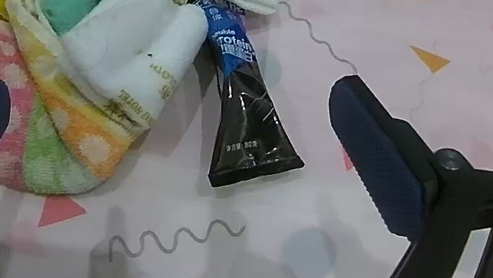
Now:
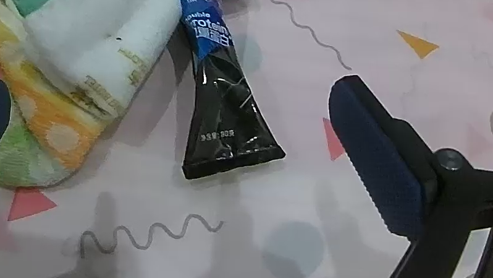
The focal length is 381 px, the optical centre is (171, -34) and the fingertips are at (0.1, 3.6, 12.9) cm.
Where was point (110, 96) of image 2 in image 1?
[142, 110]
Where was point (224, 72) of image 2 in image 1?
[248, 86]
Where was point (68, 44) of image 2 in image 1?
[104, 60]
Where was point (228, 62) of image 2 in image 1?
[252, 77]
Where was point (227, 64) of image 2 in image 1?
[251, 79]
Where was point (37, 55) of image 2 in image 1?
[72, 70]
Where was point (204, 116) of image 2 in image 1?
[228, 128]
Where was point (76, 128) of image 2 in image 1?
[107, 139]
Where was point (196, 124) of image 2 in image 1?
[221, 136]
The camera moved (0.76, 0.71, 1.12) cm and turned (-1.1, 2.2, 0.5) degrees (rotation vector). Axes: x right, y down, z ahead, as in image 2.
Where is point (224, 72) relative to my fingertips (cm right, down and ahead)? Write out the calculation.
In image 1: (248, 86)
Lens distortion: small
Corrected for the turn = (248, 86) rotated by (1.1, -2.2, -0.5) degrees = (233, 77)
Disparity in x = 233 − 224 = 9 px, too small to triangulate
Estimated depth ≈ 18.5 cm
Right of the camera ≈ 2.7 cm
Down from the camera ≈ 5.3 cm
Offset = (right, down, depth) − fingertips = (2.7, 5.3, 18.5) − (0.1, 3.6, 12.9) = (2.6, 1.7, 5.6) cm
Would the fingertips close on that exact spot? no
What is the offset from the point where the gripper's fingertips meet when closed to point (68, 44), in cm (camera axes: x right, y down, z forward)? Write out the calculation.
In image 1: (104, 60)
Lens distortion: too large to triangulate
Estimated depth ≈ 16.7 cm
Right of the camera ≈ -4.7 cm
Down from the camera ≈ 3.5 cm
Offset = (right, down, depth) − fingertips = (-4.7, 3.5, 16.7) − (0.1, 3.6, 12.9) = (-4.8, -0.1, 3.8) cm
Would the fingertips close on that exact spot? no
